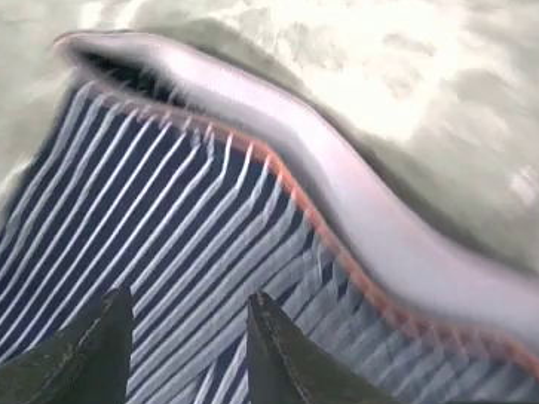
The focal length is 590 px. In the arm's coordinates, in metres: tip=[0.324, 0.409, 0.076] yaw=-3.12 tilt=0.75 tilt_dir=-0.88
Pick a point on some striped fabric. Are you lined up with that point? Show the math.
Striped fabric: pixel (147, 201)
Going straight down, the gripper lands at: (276, 243)
Gap right in the picture ≈ -0.050 m
Gap up in the picture ≈ 0.008 m
Picture right, in the arm's axes = (cos(yaw), sin(yaw)) = (cos(-3.12), sin(-3.12)) = (-1.000, -0.022)
Picture up, in the arm's axes = (-sin(yaw), cos(yaw)) = (0.022, -1.000)
Move = gap right × picture right + gap up × picture up = -0.050 × (-1.000, -0.022) + 0.008 × (0.022, -1.000) = (0.050, -0.007) m
Target = tip + move = (0.324, 0.409) + (0.050, -0.007) = (0.374, 0.402) m
Distance to move = √(0.050² + (-0.007)²) = 0.050 m
Lined up (within 0.02 m)? 0.050 ≥ 0.02, so no
